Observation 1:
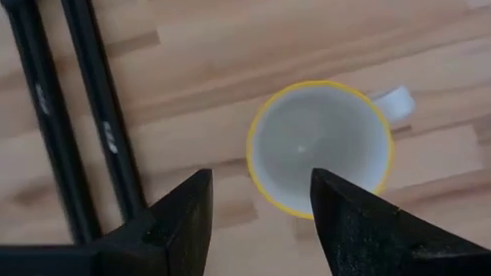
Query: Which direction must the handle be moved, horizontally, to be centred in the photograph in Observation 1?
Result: left
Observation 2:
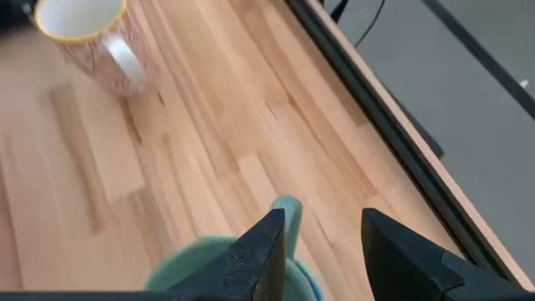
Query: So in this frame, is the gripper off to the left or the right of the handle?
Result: right
